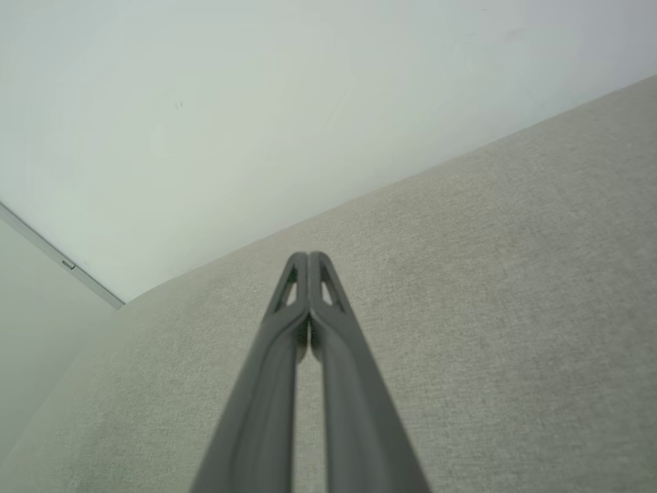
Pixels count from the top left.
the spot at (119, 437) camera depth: 352 millimeters
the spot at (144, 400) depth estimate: 377 millimeters
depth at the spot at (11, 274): 827 millimeters
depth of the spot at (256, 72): 576 millimeters
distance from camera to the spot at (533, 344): 217 millimeters
